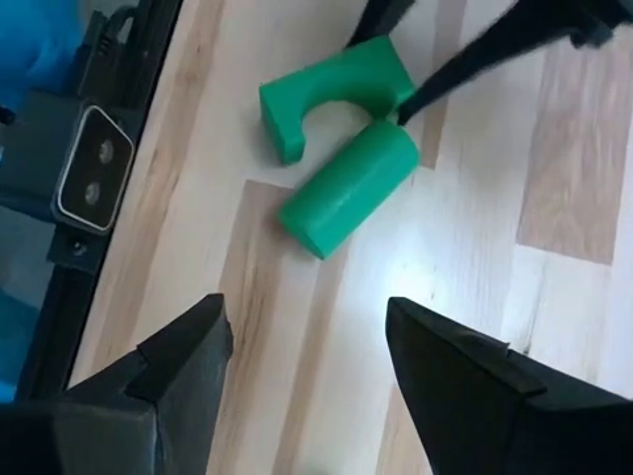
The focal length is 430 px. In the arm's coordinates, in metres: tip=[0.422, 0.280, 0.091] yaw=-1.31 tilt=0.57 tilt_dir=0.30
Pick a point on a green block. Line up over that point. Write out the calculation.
Green block: at (360, 77)
Spot straight below the gripper: (297, 322)
Offset right in the image ~ 0.029 m
Offset up in the image ~ 0.103 m
Image right, in the arm's axes = (cos(yaw), sin(yaw)) = (cos(-1.31), sin(-1.31)) = (0.258, -0.966)
Image up, in the arm's axes = (-sin(yaw), cos(yaw)) = (0.966, 0.258)
Move = offset right * image right + offset up * image up = 0.029 * (0.258, -0.966) + 0.103 * (0.966, 0.258) = (0.107, -0.001) m
Target = tip + move = (0.422, 0.280) + (0.107, -0.001) = (0.529, 0.279) m
Length of the move = sqrt(0.107**2 + (-0.001)**2) = 0.107 m
Already lined up (within 0.02 m)? 0.107 >= 0.02, so no
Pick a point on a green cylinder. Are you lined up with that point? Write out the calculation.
Green cylinder: at (343, 193)
Spot straight below the gripper: (297, 322)
Offset right in the image ~ 0.019 m
Offset up in the image ~ 0.051 m
Image right, in the arm's axes = (cos(yaw), sin(yaw)) = (cos(-1.31), sin(-1.31)) = (0.258, -0.966)
Image up, in the arm's axes = (-sin(yaw), cos(yaw)) = (0.966, 0.258)
Move = offset right * image right + offset up * image up = 0.019 * (0.258, -0.966) + 0.051 * (0.966, 0.258) = (0.054, -0.005) m
Target = tip + move = (0.422, 0.280) + (0.054, -0.005) = (0.476, 0.275) m
Length of the move = sqrt(0.054**2 + (-0.005)**2) = 0.054 m
Lined up (within 0.02 m)? 0.054 >= 0.02, so no
